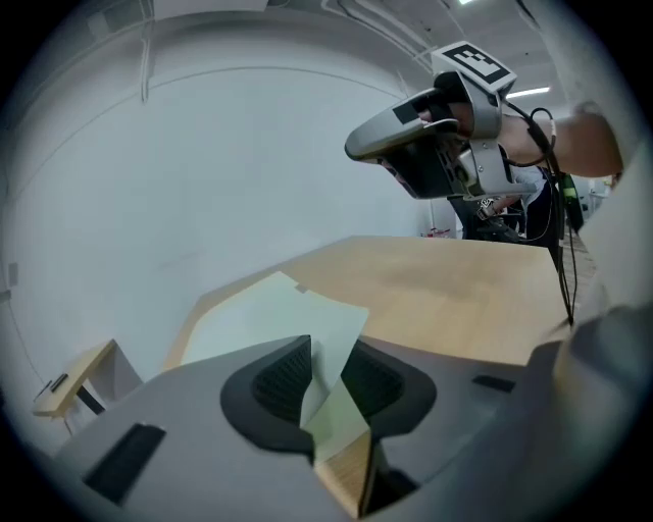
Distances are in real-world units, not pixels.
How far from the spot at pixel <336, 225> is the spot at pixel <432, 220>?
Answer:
~1.480 m
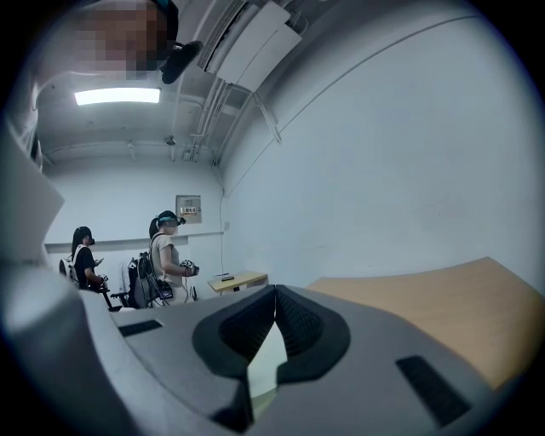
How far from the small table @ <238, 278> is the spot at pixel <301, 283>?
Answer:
~0.766 m
